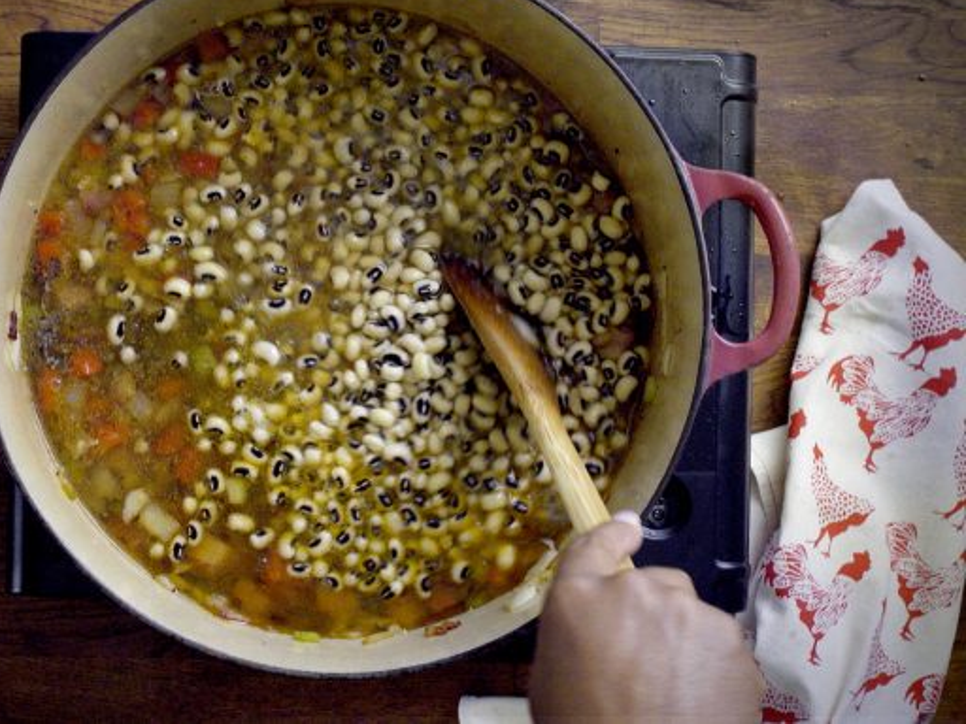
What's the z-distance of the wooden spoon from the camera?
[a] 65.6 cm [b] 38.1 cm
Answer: a
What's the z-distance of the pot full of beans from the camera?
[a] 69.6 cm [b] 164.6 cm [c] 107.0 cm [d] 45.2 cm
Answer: a
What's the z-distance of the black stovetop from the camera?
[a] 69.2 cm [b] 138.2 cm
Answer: a
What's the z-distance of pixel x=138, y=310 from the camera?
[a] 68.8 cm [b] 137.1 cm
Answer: a
